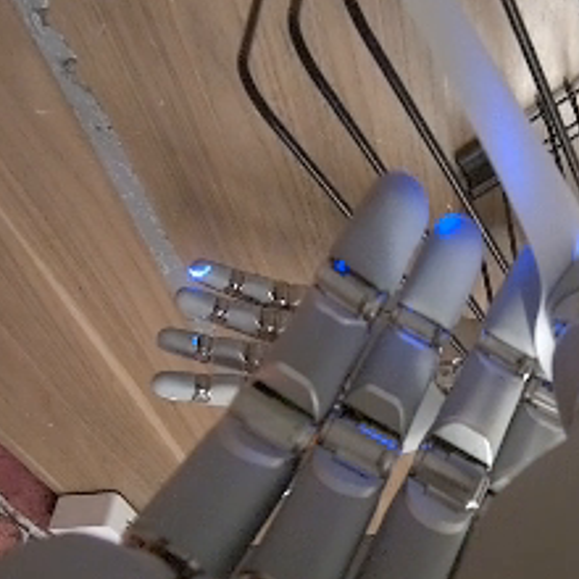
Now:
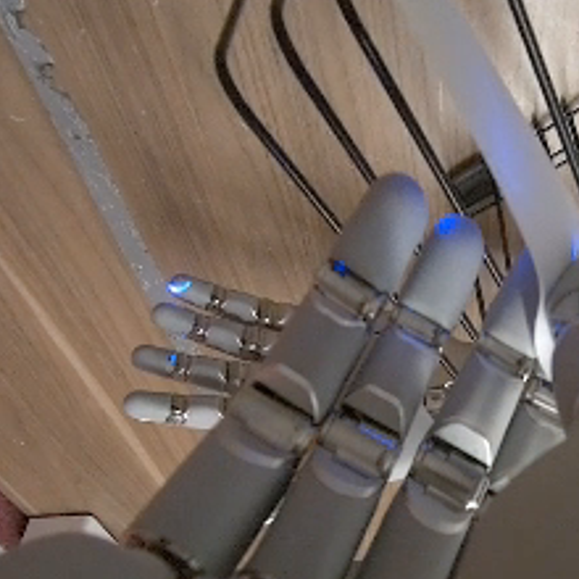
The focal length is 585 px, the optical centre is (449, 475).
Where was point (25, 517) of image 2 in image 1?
[54, 495]
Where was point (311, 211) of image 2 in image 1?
[323, 194]
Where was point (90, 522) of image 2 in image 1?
[115, 499]
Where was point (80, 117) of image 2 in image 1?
[101, 109]
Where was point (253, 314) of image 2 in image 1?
[269, 296]
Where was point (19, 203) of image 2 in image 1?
[45, 194]
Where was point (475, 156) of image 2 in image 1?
[476, 142]
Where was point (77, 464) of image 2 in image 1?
[103, 443]
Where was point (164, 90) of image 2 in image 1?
[180, 81]
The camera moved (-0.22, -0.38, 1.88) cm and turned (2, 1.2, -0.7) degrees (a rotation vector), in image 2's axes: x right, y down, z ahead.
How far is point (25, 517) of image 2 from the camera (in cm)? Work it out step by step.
Same point in image 1: (54, 495)
Lens distortion: small
Corrected for the turn = (54, 495) rotated by (-2, -1.2, 0.7) degrees = (35, 511)
Disparity in x = 35 - 25 = 10 px
Pixels from centre = 35 - 449 = -414 px
Depth = (focal length · move right - pixels from centre · move ahead) / disparity = (585 · (-0.22) - (-414) · 1.88) / 10 = (-128.7 - (-778.32)) / 10 = 649.62 / 10 = 65.0 cm
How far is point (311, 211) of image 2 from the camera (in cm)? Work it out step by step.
Same point in image 1: (323, 194)
Lens distortion: small, but non-square pixels can throw off triangulation
Estimated depth ≈ 40.9 cm
